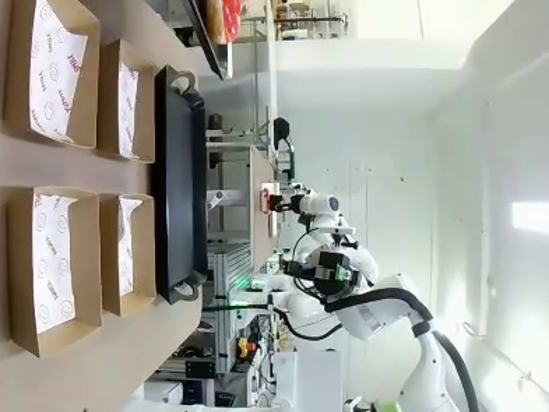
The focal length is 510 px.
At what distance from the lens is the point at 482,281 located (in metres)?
3.953

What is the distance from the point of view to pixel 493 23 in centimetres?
354.5

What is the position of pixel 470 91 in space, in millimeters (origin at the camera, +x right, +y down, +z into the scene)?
(1709, -1015, 4138)

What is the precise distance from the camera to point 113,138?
1.887 feet

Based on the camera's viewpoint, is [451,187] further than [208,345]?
Yes

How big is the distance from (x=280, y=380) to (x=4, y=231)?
240.1cm

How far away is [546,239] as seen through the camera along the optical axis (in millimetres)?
2902

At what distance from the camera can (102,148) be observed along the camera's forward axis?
57.3 centimetres

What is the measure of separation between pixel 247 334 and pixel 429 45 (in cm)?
299.8

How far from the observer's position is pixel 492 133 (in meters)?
3.734

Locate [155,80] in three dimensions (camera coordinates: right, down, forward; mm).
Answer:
(-185, -203, 775)

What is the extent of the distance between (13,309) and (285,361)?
2.373 meters

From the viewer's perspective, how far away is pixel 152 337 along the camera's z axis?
74.4 centimetres

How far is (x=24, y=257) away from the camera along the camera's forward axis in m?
0.371

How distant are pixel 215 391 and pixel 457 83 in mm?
3306

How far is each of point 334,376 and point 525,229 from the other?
1.703m

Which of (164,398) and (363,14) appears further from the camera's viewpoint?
(363,14)

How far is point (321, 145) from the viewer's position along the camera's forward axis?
4715 millimetres

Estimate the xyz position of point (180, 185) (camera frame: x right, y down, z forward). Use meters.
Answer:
(-0.173, -0.040, 0.929)

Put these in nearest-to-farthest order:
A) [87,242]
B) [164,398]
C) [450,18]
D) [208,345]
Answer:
1. [87,242]
2. [164,398]
3. [208,345]
4. [450,18]

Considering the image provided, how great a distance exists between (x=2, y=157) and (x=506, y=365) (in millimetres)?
3734

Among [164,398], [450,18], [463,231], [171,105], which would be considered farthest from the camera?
[463,231]

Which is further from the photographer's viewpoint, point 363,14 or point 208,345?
point 363,14
